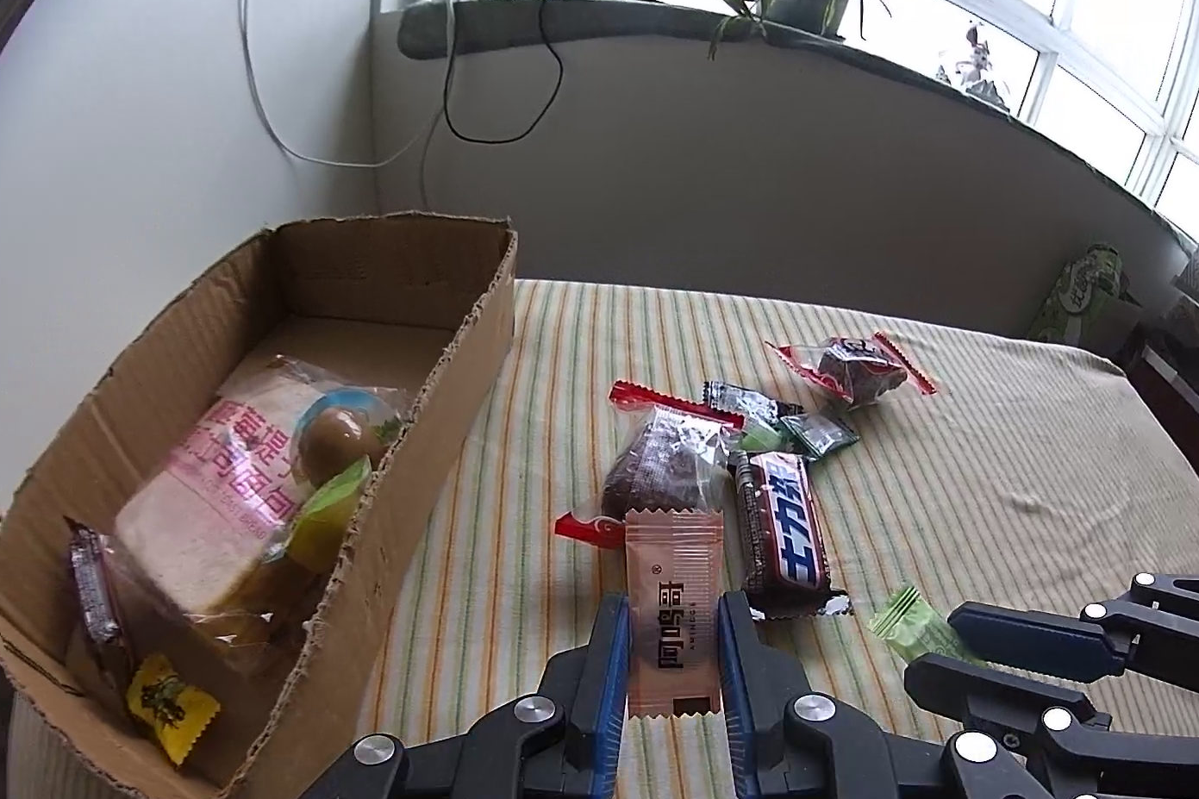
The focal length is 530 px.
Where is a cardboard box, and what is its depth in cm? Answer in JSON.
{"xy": [403, 301], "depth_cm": 24.8}
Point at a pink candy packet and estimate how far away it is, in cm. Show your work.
Pixel: (671, 550)
Endpoints: (631, 612), (715, 612)
Size in pixels = 715 - 631 = 84 px
True size ≈ 1.9 cm
Distance = focal length * true size / size in pixels = 530 * 1.9 / 84 = 12.0 cm
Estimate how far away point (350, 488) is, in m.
0.111
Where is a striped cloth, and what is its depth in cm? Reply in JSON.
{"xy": [1030, 483], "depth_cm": 25.8}
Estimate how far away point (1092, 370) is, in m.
0.379
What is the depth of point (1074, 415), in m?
0.322
